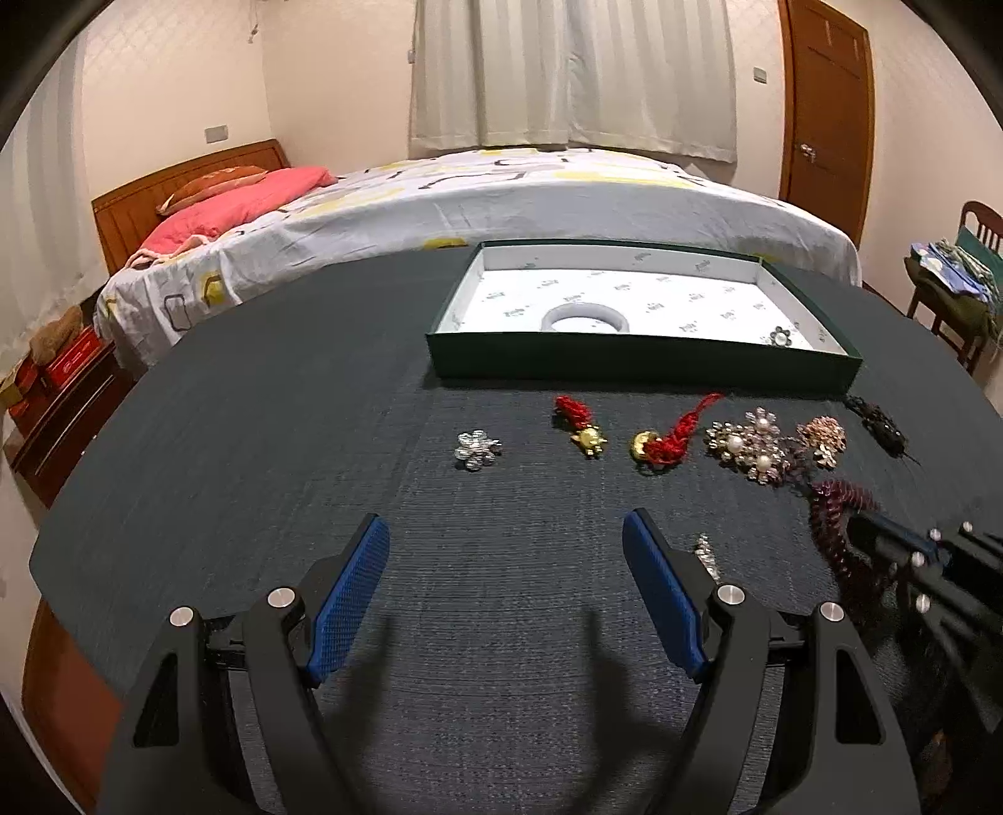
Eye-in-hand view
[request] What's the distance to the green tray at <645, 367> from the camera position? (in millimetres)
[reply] 231 millimetres
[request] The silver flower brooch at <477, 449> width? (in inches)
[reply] 0.8 inches
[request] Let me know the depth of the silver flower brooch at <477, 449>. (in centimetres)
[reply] 19.7 centimetres
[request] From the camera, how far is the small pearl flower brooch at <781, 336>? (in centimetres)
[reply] 25.3 centimetres
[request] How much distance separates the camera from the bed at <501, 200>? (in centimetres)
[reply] 54.9 centimetres
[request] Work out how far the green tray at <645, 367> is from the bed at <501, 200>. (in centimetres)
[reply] 46.1 centimetres
